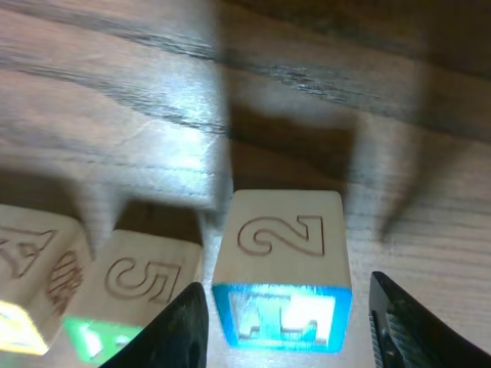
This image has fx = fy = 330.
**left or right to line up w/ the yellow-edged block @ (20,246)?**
left

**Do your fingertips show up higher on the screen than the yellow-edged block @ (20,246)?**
no

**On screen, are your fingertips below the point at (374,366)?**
no

